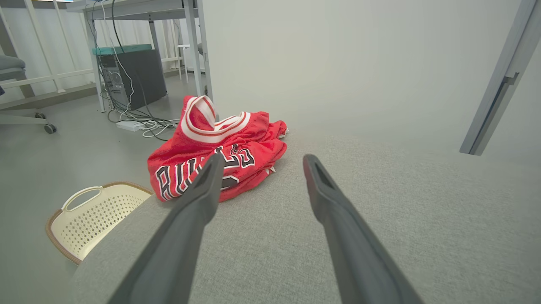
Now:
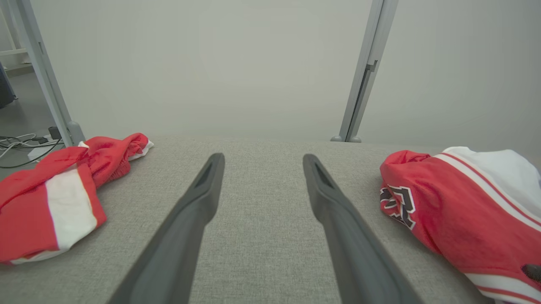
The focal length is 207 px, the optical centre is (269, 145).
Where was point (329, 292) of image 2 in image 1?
[461, 257]
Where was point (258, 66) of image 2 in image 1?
[376, 74]
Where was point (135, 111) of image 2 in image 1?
[260, 107]
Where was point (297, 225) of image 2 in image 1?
[427, 205]
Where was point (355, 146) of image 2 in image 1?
[486, 158]
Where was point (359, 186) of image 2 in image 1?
[492, 190]
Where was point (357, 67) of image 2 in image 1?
[492, 78]
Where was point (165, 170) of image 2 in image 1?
[304, 149]
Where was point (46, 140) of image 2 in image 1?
hidden
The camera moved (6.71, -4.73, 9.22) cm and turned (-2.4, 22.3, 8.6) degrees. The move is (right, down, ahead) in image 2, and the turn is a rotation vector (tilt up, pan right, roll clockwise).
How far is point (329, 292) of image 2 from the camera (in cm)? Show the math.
Same point in image 1: (461, 257)
Lens distortion: too large to triangulate
Depth by eye ≈ 17.7 cm
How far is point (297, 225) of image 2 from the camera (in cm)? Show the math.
Same point in image 1: (427, 205)
Lens distortion: small
With the camera's turn undone = (427, 205) rotated by (2.4, -22.3, -8.6) degrees = (329, 171)
Shift in y = 171 - 225 = -54 px
Pixels from centre = 171 - 145 = 26 px
Depth = (focal length × move down - pixels from centre × move ahead) / shift = (207 × (-4.73) - 26 × 9.22) / (-54) = (-979.11 - 239.72) / (-54) = -1218.83 / (-54) = 22.6 cm
